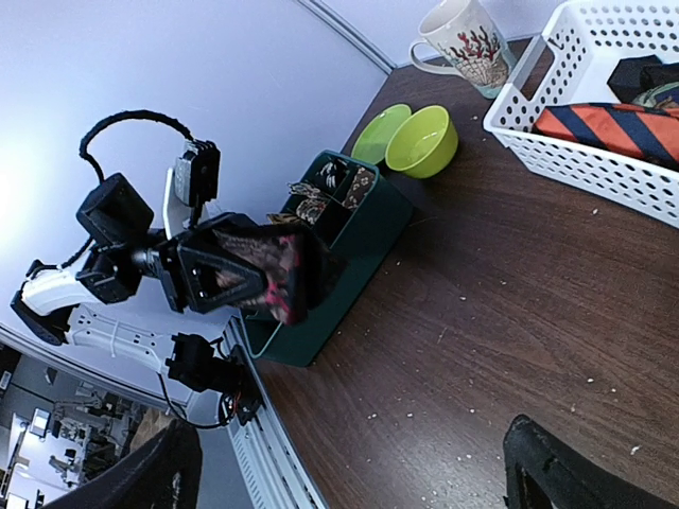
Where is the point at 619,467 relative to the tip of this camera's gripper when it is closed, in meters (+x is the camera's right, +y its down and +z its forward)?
(0.190, 0.095, 0.076)

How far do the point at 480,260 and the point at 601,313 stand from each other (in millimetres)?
146

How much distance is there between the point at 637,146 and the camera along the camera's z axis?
0.204 metres

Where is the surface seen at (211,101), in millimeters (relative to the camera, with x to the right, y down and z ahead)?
(-285, -324, 690)

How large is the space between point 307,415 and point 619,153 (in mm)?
468

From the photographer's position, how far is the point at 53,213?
58.6 centimetres

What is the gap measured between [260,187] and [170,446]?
0.752 m

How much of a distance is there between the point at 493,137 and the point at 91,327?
670 mm

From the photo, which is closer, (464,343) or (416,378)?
(464,343)

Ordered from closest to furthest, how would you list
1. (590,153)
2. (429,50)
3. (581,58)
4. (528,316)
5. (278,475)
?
(590,153)
(528,316)
(581,58)
(278,475)
(429,50)

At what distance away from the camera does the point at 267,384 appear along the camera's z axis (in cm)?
57.0

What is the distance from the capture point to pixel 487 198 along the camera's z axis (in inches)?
15.37

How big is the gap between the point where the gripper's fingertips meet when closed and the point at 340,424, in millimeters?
348

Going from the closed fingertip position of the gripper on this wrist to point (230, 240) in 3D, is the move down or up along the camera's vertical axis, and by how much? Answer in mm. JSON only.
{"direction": "up", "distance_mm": 64}

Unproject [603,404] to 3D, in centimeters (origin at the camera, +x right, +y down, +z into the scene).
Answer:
(19.1, 11.2, 20.2)

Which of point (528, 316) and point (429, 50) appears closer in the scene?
point (528, 316)

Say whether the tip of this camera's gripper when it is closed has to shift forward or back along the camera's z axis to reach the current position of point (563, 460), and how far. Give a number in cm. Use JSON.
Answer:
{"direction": "back", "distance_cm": 3.2}

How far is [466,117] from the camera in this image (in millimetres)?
487

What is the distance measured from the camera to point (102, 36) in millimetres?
539

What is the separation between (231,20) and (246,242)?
2.160 feet

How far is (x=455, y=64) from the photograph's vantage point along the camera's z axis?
1.390ft

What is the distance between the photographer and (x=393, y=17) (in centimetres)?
63.5

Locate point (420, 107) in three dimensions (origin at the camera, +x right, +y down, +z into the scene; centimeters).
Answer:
(13.6, -25.9, 60.1)

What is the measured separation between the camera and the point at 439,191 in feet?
1.518

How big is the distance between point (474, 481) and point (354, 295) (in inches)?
11.40

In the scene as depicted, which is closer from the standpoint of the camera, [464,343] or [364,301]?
[464,343]

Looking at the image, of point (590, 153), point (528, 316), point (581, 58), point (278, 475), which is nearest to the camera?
point (590, 153)
